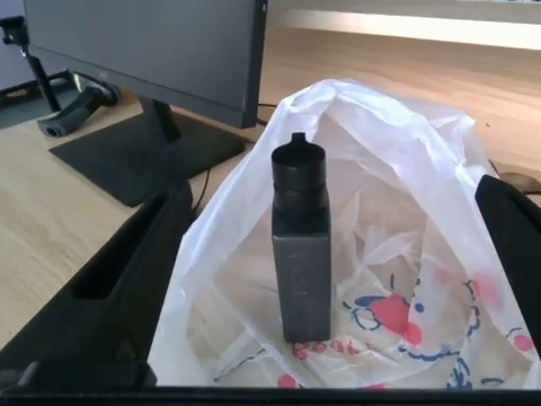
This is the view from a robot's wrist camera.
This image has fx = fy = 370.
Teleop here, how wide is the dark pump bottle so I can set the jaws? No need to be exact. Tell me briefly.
3 cm or so.
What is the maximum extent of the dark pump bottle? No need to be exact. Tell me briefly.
Looks like 14 cm.
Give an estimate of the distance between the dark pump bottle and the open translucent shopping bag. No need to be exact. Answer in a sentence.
My estimate is 12 cm.
